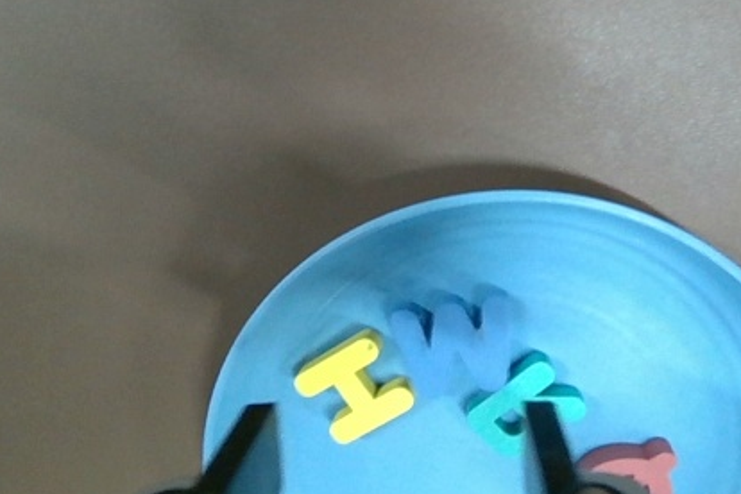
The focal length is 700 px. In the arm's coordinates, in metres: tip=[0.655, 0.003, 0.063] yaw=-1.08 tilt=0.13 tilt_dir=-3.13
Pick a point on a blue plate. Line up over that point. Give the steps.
Blue plate: pixel (713, 337)
Where the gripper would land: (421, 321)
Offset right in the image ≈ 0.092 m
Offset up in the image ≈ -0.004 m
Image right, in the arm's axes = (cos(yaw), sin(yaw)) = (cos(-1.08), sin(-1.08)) = (0.471, -0.882)
Image up, in the arm's axes = (-sin(yaw), cos(yaw)) = (0.882, 0.471)
Move = offset right × image right + offset up × image up = 0.092 × (0.471, -0.882) + (-0.004) × (0.882, 0.471) = (0.040, -0.083) m
New position = tip + move = (0.655, 0.003) + (0.040, -0.083) = (0.695, -0.080) m
Length of the move = √(0.040² + (-0.083)²) = 0.092 m
Lined up already (within 0.02 m)? 0.092 ≥ 0.02, so no
